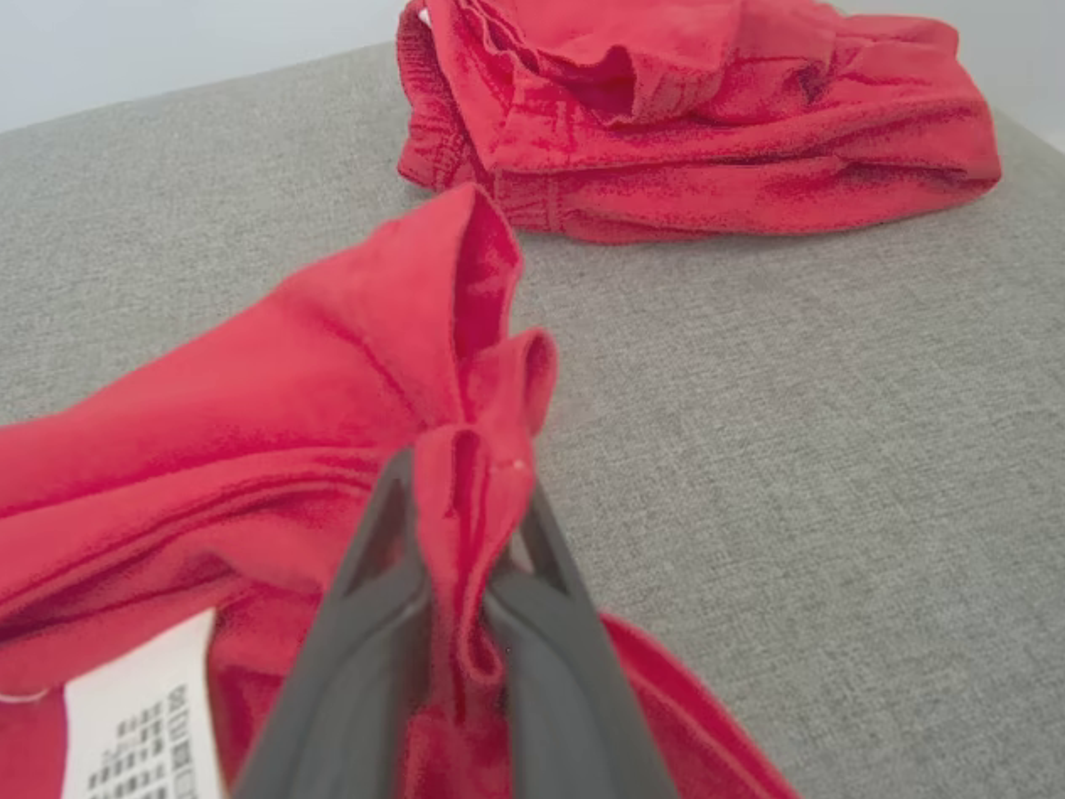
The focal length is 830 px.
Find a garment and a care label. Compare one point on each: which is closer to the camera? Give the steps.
Garment: pixel (661, 100), depth ≈ 20.6 cm
Care label: pixel (128, 698), depth ≈ 13.8 cm
Depths: 13.8 < 20.6
Answer: care label
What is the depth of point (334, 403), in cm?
15.5
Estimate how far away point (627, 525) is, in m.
0.178
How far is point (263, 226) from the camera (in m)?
0.266
